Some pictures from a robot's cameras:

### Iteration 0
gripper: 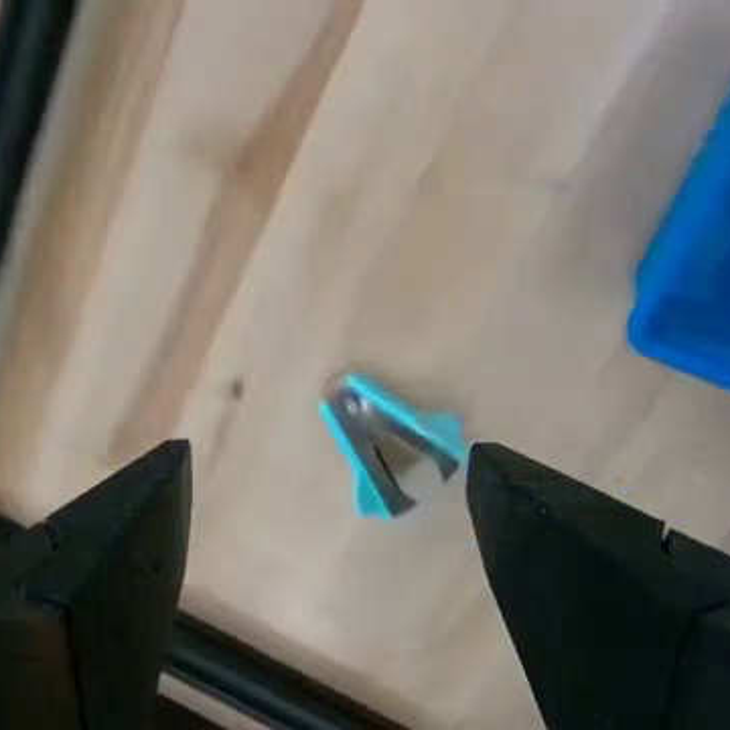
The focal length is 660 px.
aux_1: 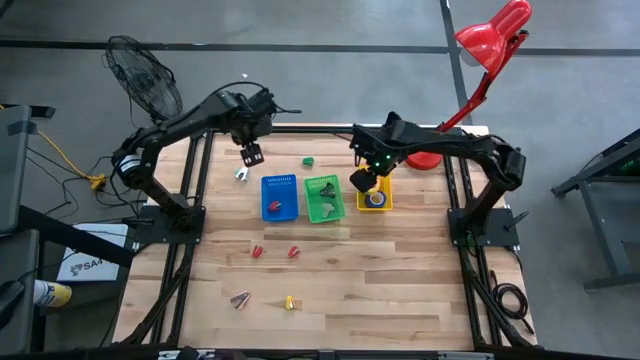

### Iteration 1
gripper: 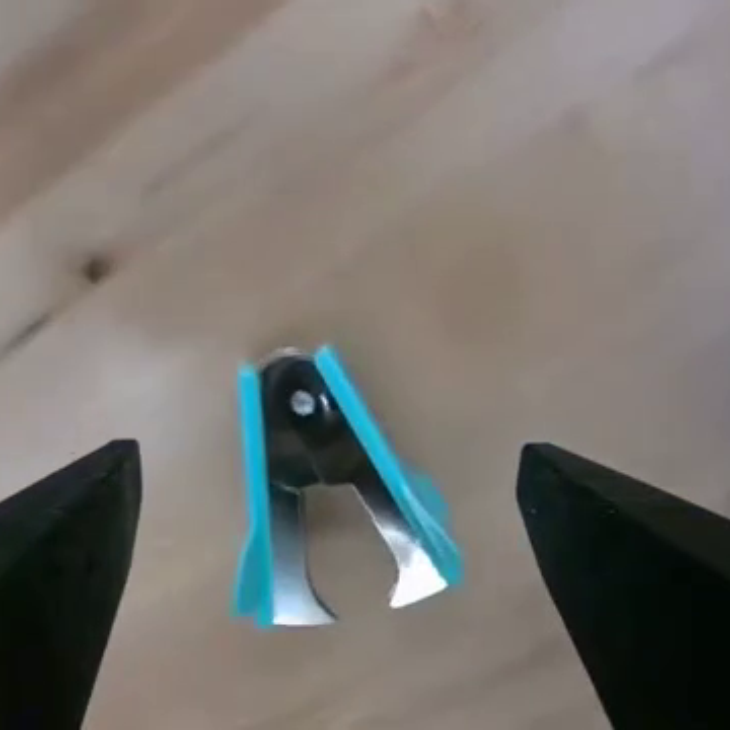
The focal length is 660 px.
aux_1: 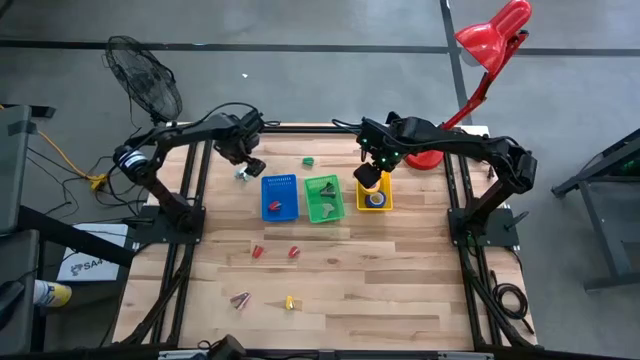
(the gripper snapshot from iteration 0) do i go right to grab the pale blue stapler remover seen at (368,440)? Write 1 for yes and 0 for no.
1
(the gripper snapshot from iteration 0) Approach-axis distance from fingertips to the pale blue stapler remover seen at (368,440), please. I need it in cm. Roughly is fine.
14
